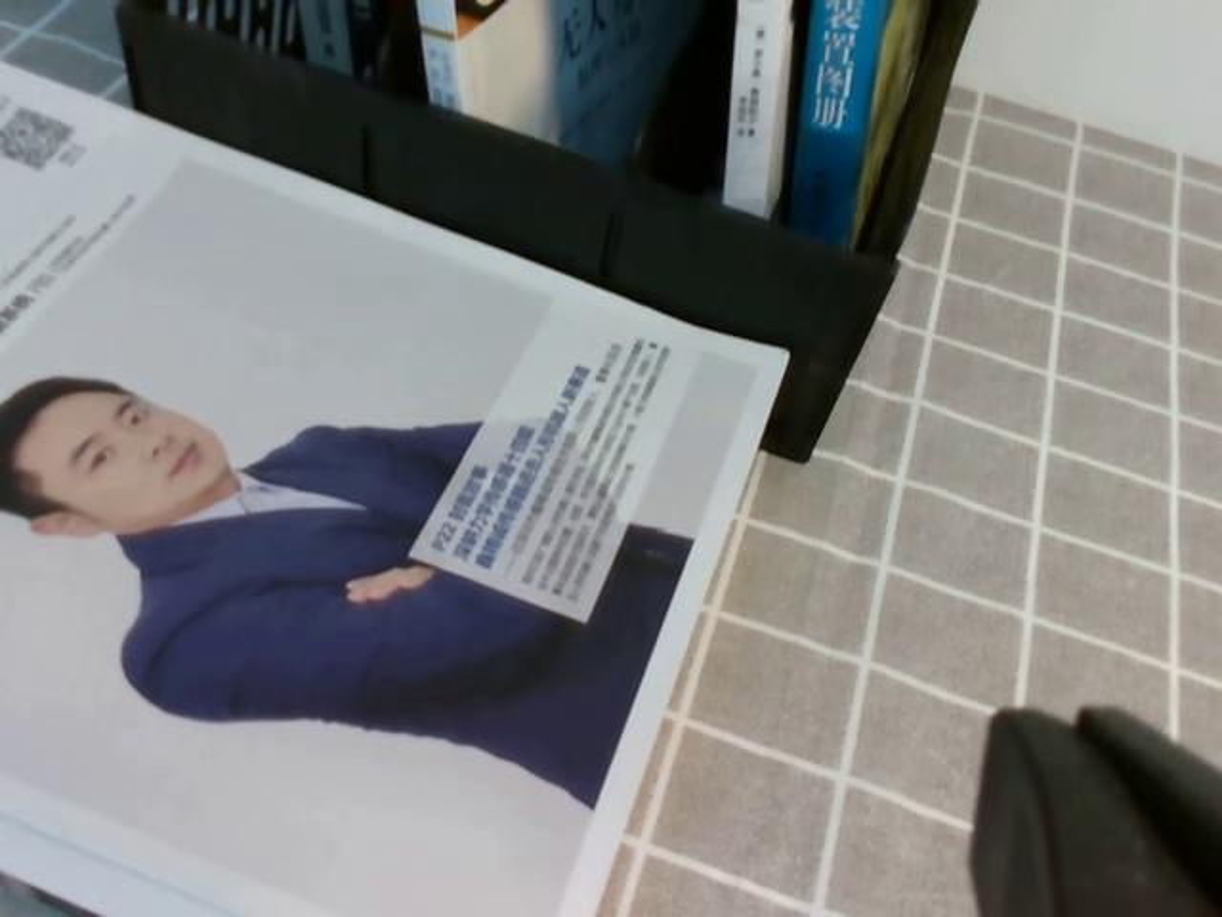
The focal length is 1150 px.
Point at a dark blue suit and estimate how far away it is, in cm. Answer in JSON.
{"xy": [249, 631], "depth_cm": 29.2}
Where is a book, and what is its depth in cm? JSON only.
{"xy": [371, 495], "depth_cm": 32.0}
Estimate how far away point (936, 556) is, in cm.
39.2
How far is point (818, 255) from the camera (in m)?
0.333
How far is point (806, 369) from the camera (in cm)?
36.9
